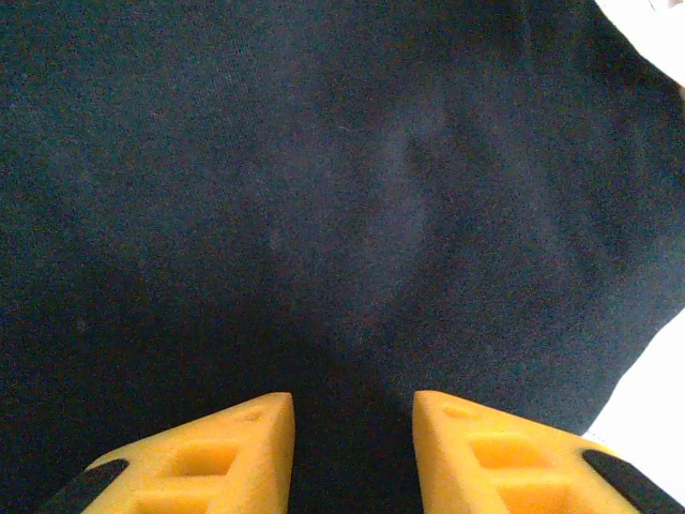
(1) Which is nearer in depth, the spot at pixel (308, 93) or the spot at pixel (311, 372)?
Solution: the spot at pixel (311, 372)
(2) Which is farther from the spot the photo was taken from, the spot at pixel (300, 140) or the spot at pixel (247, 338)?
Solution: the spot at pixel (300, 140)
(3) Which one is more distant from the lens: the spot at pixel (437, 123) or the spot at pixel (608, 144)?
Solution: the spot at pixel (608, 144)
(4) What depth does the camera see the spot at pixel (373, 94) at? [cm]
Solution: 14.0cm
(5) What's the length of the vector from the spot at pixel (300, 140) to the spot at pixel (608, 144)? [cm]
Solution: 16.1cm
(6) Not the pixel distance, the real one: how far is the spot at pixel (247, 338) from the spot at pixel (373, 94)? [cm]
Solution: 9.0cm
